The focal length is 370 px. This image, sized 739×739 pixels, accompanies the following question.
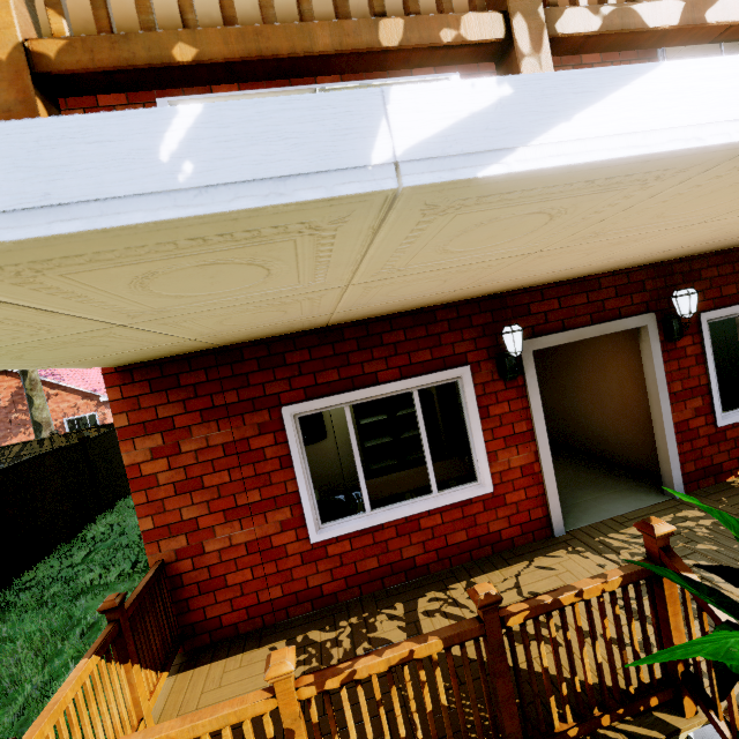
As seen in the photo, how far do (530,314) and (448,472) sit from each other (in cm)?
210

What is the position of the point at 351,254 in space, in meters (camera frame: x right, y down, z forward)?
(-0.06, -0.38, 1.21)

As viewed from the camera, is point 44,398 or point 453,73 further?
point 44,398

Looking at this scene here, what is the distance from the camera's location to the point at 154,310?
1426 millimetres

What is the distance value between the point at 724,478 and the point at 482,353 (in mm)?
3557

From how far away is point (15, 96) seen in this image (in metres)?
0.69

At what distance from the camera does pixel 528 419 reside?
411cm

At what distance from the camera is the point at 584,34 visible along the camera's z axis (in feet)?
2.95

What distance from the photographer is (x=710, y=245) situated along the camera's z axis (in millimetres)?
3580

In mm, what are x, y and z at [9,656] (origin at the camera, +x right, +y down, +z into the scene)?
(-4947, 3947, 5082)

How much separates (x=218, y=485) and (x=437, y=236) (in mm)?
3299

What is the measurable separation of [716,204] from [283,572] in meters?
4.20

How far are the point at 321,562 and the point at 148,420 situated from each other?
2.19m

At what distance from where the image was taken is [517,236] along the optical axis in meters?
1.45

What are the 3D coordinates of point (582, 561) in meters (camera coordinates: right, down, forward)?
(2.11, 1.91, 3.66)

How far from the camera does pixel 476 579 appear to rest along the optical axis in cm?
373

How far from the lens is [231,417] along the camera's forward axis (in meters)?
3.58

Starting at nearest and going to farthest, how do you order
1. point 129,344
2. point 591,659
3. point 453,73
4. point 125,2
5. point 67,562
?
point 129,344 < point 591,659 < point 125,2 < point 453,73 < point 67,562

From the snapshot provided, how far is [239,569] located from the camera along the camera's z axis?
3625 mm

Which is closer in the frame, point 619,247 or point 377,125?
point 377,125

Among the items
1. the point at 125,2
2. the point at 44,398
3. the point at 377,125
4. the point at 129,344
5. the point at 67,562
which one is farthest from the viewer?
the point at 44,398

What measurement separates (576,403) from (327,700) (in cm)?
572

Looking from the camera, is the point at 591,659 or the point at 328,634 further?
the point at 328,634
